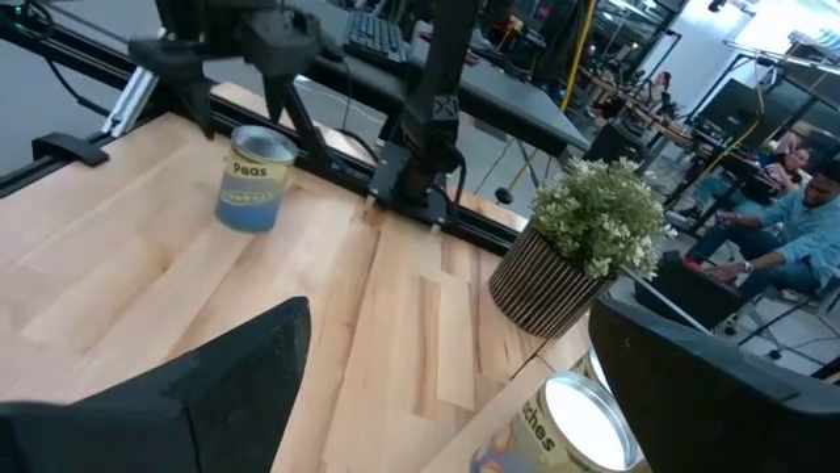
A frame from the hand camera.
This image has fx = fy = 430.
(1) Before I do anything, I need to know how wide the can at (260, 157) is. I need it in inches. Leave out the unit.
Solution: 2.5
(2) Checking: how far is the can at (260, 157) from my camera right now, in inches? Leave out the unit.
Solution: 16.6
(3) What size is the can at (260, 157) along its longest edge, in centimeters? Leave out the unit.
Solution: 11.3
